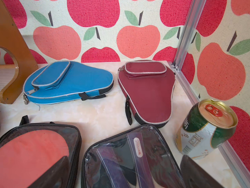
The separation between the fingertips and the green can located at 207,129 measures 0.150 meters.
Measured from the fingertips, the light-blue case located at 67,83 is 0.322 meters away.
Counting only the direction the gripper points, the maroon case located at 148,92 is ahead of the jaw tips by 0.239 meters.
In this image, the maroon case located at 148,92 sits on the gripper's right.
